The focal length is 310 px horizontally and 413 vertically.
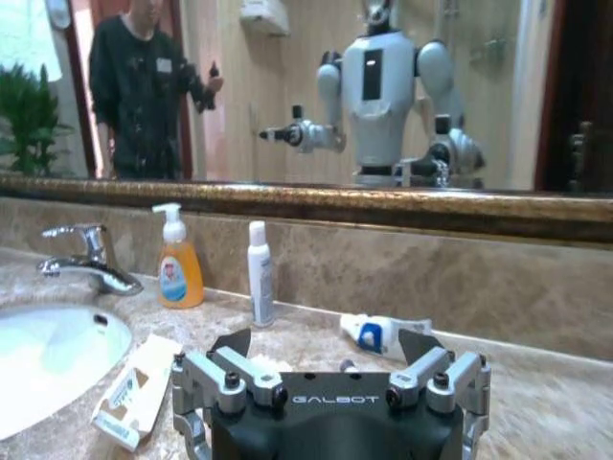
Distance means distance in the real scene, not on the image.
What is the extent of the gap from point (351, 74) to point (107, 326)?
1.029 m

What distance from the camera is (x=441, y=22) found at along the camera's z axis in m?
2.349

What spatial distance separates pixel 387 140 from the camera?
1.227m

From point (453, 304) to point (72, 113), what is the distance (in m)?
1.890

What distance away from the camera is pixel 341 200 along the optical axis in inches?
20.63

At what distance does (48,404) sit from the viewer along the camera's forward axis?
0.446 m

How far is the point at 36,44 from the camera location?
137.7 centimetres

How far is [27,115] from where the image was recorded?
112.4 cm

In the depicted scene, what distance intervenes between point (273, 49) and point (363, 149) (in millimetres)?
1985

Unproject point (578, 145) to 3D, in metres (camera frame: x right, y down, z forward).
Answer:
(1.062, -0.269, 1.212)

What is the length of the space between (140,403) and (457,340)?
460mm

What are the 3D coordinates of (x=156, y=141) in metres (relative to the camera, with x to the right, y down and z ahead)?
(-0.770, -0.362, 1.572)

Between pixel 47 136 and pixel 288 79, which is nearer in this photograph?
pixel 47 136

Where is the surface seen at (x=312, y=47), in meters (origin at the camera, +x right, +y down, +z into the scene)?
(0.038, -1.341, 2.938)

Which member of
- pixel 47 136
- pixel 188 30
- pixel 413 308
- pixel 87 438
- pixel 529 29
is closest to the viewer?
pixel 87 438

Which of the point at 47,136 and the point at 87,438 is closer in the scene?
the point at 87,438

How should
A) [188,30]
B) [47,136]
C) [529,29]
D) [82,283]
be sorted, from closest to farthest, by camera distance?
[82,283]
[47,136]
[529,29]
[188,30]

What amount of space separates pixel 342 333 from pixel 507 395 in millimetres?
239

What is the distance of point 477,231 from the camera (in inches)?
18.16

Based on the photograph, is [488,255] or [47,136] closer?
[488,255]

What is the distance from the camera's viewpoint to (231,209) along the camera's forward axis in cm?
61.8

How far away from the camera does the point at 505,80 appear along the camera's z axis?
2.240 meters

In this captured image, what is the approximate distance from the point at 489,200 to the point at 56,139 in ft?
5.348
